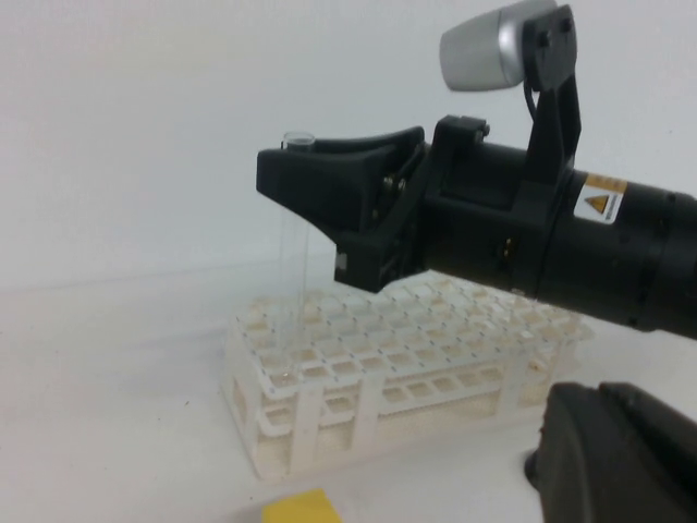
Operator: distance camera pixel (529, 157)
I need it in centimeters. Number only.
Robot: 27.7
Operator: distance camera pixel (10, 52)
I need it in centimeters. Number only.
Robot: 49.0
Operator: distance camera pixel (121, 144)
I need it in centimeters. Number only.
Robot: 54.9
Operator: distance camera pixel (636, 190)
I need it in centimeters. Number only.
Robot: 28.1
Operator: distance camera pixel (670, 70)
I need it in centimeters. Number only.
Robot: 71.5
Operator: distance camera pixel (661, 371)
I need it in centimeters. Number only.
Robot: 53.1
